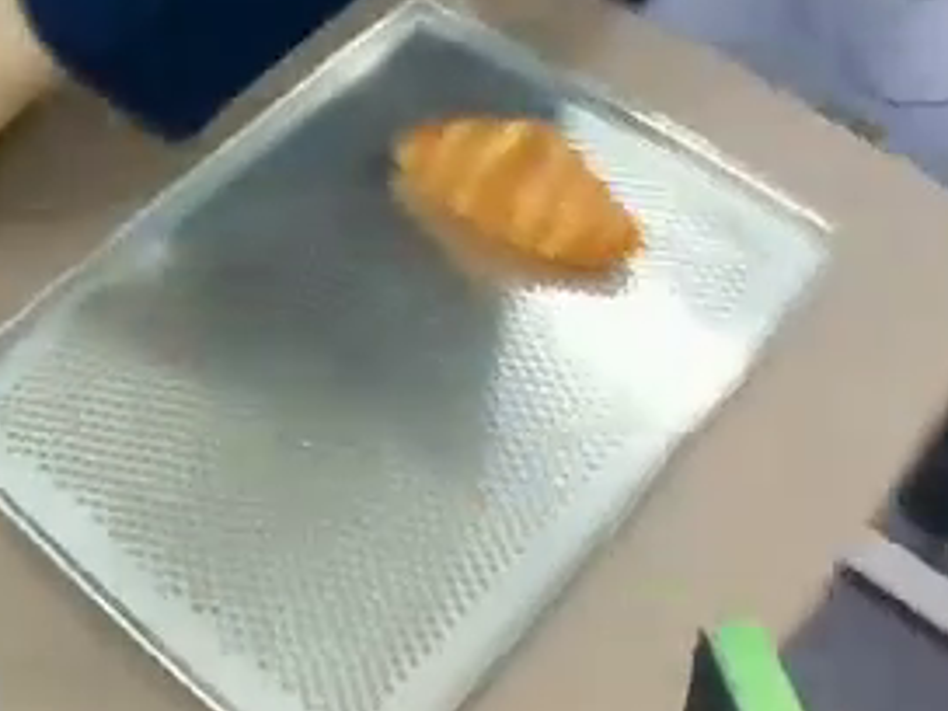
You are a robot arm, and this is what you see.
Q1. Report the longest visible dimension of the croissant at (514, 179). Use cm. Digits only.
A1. 13.6

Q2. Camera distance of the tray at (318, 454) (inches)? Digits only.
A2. 24.1

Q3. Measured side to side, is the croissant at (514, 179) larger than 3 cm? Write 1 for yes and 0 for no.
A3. 1

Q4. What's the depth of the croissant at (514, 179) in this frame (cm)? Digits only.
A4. 64.8

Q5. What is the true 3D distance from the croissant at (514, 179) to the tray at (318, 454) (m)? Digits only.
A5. 0.174

